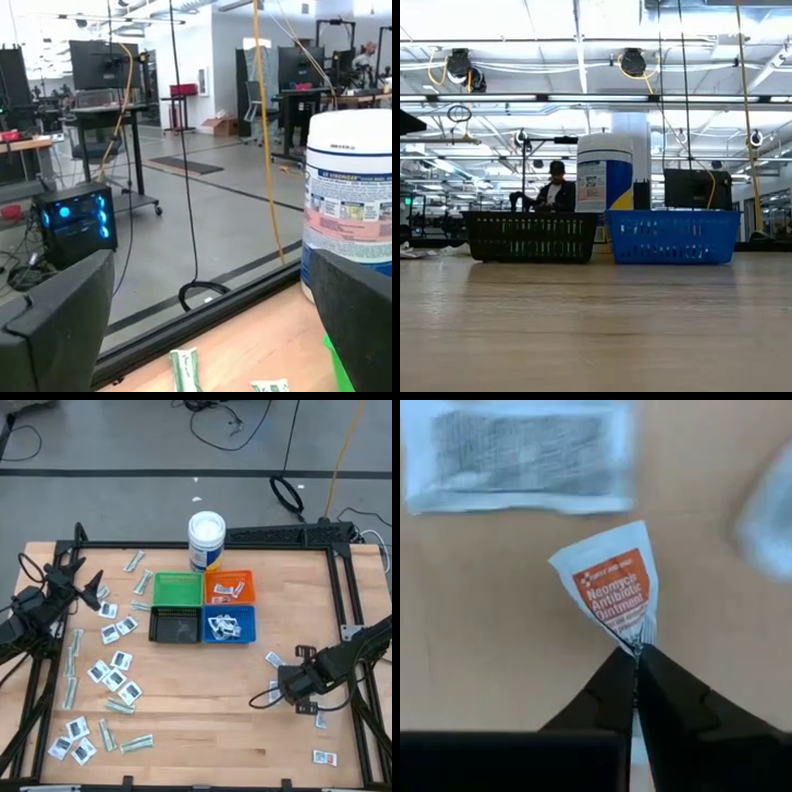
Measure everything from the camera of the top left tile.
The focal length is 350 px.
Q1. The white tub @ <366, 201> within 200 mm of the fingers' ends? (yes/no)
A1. no

